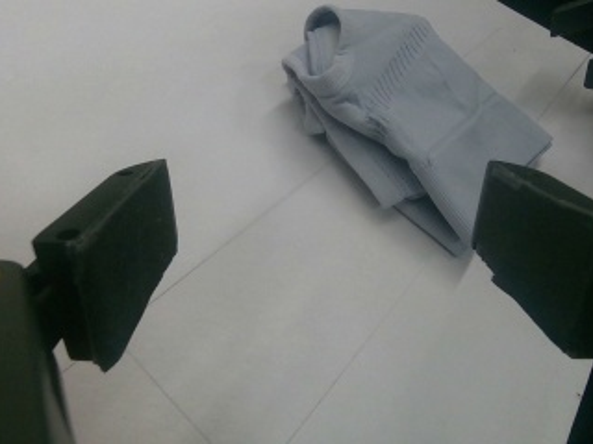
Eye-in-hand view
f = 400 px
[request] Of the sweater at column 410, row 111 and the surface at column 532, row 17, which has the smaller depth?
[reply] sweater at column 410, row 111
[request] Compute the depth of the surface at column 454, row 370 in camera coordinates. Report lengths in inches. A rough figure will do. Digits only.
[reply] 8
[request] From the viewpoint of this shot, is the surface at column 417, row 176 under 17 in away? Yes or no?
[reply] Yes.
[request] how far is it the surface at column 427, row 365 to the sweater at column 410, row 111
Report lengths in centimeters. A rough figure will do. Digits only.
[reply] 16
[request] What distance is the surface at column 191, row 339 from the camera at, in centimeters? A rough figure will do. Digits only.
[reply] 19
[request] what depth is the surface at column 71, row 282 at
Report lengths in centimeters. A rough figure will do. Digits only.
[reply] 7
